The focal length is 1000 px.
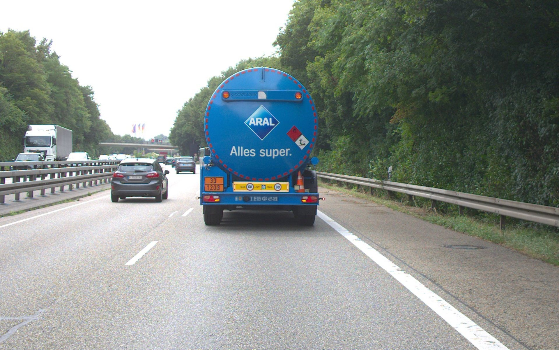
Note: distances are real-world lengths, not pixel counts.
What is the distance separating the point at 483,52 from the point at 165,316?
59.6 feet

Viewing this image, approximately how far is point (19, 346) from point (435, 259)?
28.0 feet

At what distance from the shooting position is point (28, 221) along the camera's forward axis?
75.4ft

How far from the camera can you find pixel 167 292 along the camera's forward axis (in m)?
11.2

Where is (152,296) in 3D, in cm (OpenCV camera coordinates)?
(-136, 135, 1088)

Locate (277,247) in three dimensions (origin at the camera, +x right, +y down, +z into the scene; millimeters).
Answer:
(-10, 1290, 17153)

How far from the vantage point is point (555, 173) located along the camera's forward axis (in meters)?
25.3

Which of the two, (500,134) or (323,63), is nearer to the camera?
(500,134)

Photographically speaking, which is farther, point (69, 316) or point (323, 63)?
point (323, 63)

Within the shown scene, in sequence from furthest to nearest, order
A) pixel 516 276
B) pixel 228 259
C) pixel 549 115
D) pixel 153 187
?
pixel 153 187 > pixel 549 115 > pixel 228 259 > pixel 516 276

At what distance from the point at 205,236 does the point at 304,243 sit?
8.06ft

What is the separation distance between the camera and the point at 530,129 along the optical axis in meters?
25.6

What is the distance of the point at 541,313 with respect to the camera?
9.99 m

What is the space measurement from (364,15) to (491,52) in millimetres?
12231

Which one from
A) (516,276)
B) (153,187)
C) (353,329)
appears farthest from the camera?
(153,187)

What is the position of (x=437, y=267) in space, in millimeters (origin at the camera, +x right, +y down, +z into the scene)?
(2281, 1352, 14233)

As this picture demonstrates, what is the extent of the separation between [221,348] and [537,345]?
2647 millimetres

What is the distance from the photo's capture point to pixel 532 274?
13.3 m

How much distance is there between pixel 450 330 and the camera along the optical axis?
29.4 feet

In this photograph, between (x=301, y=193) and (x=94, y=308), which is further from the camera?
(x=301, y=193)

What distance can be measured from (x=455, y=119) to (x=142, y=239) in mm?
22095

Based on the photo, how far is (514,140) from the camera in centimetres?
2670

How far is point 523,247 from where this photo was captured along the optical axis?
1670 centimetres
